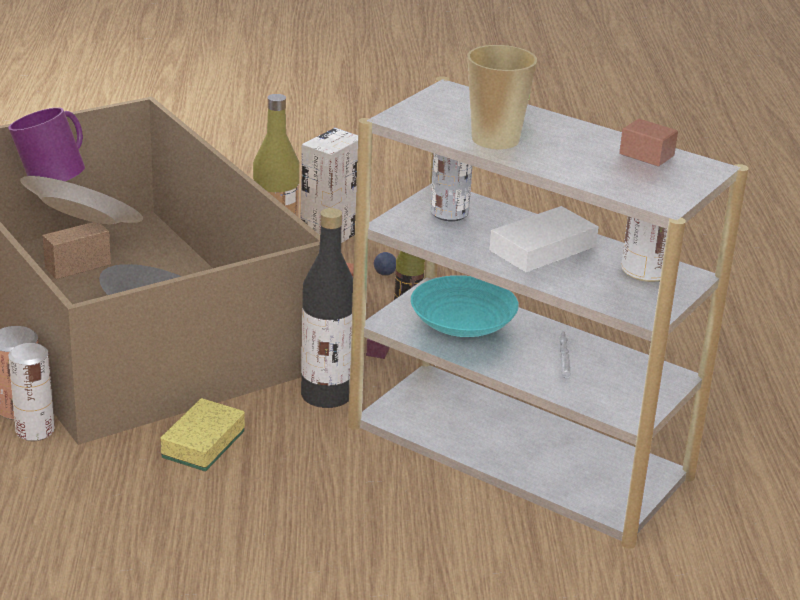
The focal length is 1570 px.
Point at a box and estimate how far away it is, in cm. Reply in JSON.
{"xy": [330, 179], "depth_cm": 263.9}
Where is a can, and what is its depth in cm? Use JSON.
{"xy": [31, 391], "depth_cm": 214.3}
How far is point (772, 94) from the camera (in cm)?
341.3
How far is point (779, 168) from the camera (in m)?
3.084
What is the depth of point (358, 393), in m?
2.219
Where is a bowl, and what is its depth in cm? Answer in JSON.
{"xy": [463, 305], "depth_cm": 222.5}
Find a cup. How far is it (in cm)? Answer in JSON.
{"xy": [499, 93], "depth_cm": 191.2}
